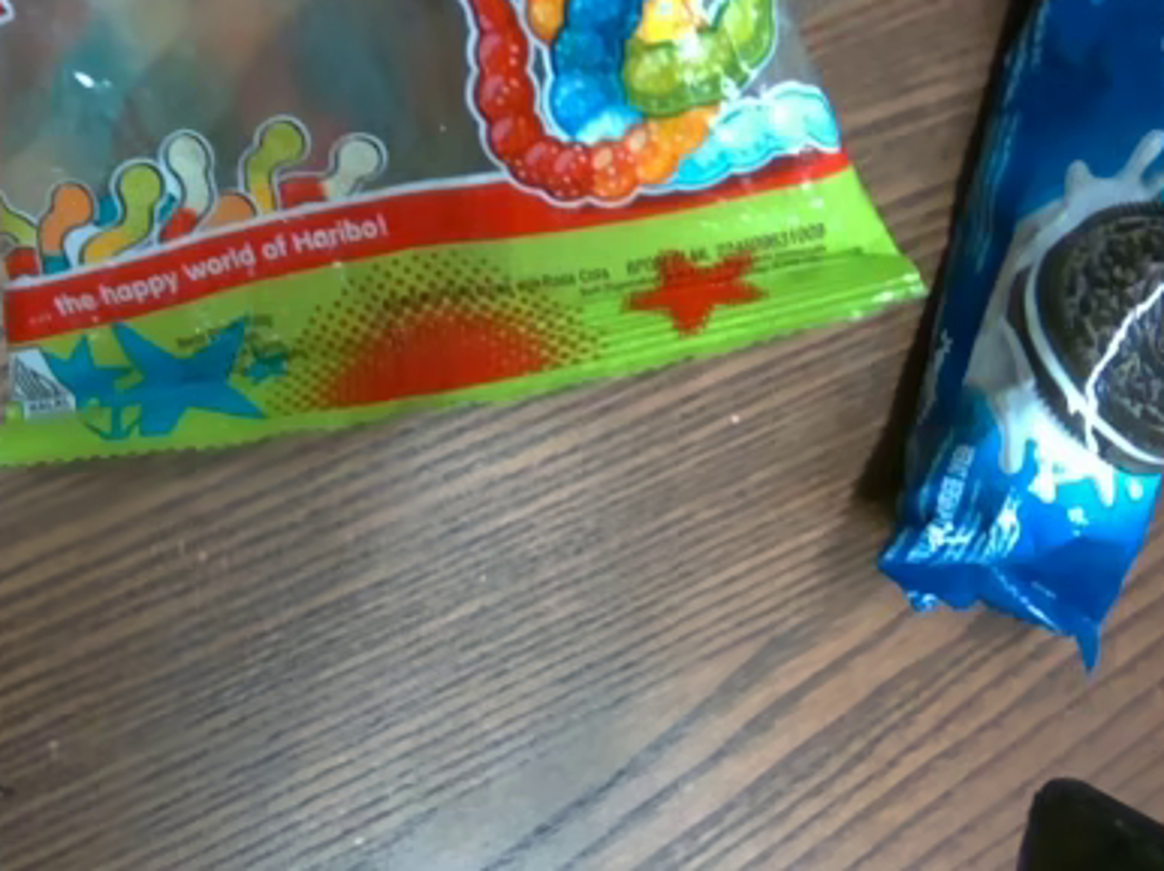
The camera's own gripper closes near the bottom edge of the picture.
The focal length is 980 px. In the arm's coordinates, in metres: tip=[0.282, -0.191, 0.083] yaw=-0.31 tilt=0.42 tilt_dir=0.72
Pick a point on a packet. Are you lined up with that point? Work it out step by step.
Packet: pixel (408, 173)
Where the gripper would land: (372, 615)
Gap right in the image ≈ 0.001 m
Gap up in the image ≈ 0.073 m
Image right, in the arm's axes = (cos(yaw), sin(yaw)) = (cos(-0.31), sin(-0.31)) = (0.952, -0.305)
Image up, in the arm's axes = (-sin(yaw), cos(yaw)) = (0.305, 0.952)
Move = gap right × image right + gap up × image up = 0.001 × (0.952, -0.305) + 0.073 × (0.305, 0.952) = (0.023, 0.069) m
Target = tip + move = (0.282, -0.191) + (0.023, 0.069) = (0.305, -0.122) m
Distance to move = √(0.023² + 0.069²) = 0.073 m
Lined up (within 0.02 m)? 0.073 ≥ 0.02, so no
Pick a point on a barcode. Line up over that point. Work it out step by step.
Barcode: pixel (46, 399)
Where the gripper would land: (372, 615)
Gap right in the image ≈ -0.055 m
Gap up in the image ≈ 0.040 m
Image right, in the arm's axes = (cos(yaw), sin(yaw)) = (cos(-0.31), sin(-0.31)) = (0.952, -0.305)
Image up, in the arm's axes = (-sin(yaw), cos(yaw)) = (0.305, 0.952)
Move = gap right × image right + gap up × image up = -0.055 × (0.952, -0.305) + 0.040 × (0.305, 0.952) = (-0.040, 0.055) m
Target = tip + move = (0.282, -0.191) + (-0.040, 0.055) = (0.242, -0.136) m
Distance to move = √((-0.040)² + 0.055²) = 0.068 m
Lined up before moving (within 0.02 m)? 0.068 ≥ 0.02, so no
